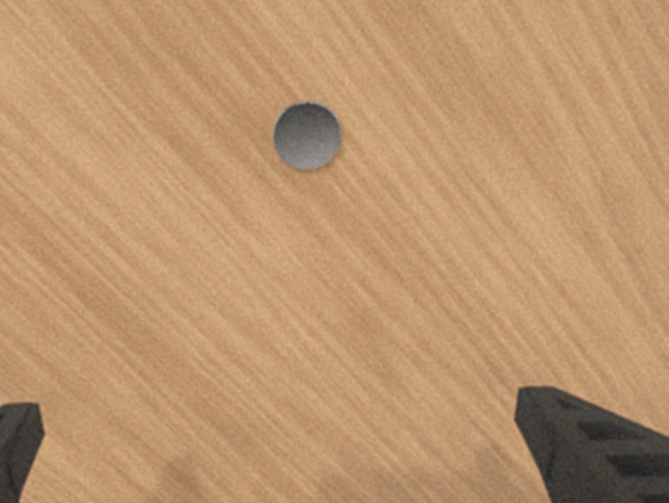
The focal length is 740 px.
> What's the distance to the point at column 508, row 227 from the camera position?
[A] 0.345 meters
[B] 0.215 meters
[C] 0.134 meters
[B]
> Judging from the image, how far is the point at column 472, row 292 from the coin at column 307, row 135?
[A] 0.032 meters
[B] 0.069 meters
[B]
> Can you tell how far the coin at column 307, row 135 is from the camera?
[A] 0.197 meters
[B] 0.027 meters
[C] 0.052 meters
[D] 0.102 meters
[A]
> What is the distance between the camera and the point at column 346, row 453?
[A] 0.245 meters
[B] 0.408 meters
[A]
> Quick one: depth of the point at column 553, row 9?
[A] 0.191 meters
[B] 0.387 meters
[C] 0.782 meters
[A]
